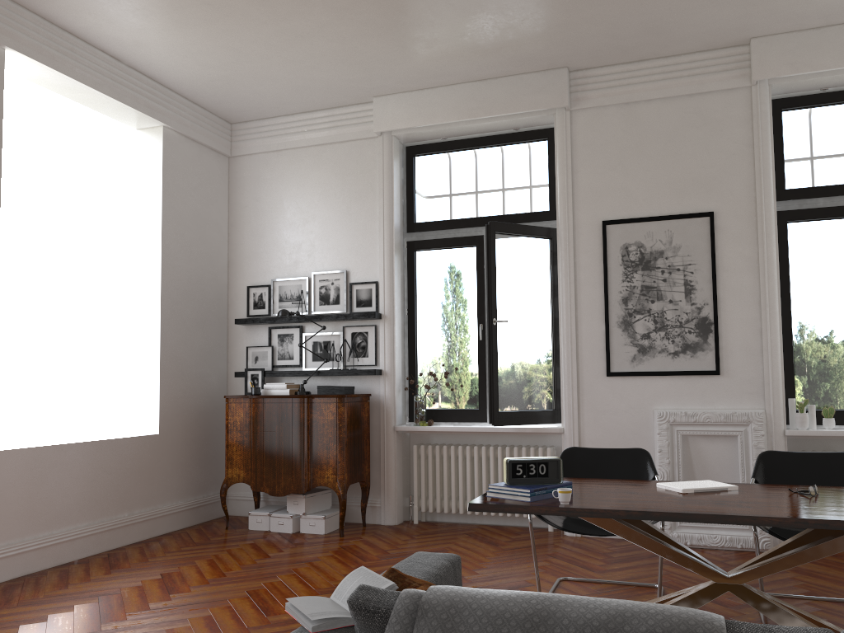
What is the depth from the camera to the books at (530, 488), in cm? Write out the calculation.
Edges: (487, 489), (571, 487)
True size parallel to the image plane ≈ 40.8 cm
Size in pixels = √((571 - 487)² + (489 - 487)²) = 84 px
Focal length ≈ 730 px
Distance from the camera = focal length × true size / size in pixels = 730 × 40.8 / 84 = 354.6 cm
